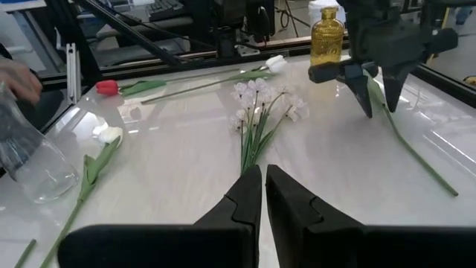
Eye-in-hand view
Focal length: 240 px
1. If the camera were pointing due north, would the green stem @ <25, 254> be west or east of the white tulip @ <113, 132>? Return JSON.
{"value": "west"}
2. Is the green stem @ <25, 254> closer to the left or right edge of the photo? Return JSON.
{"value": "left"}
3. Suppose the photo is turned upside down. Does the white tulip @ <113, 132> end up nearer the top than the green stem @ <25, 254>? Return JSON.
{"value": "no"}
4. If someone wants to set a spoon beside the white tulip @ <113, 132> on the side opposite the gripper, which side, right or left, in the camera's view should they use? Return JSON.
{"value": "left"}
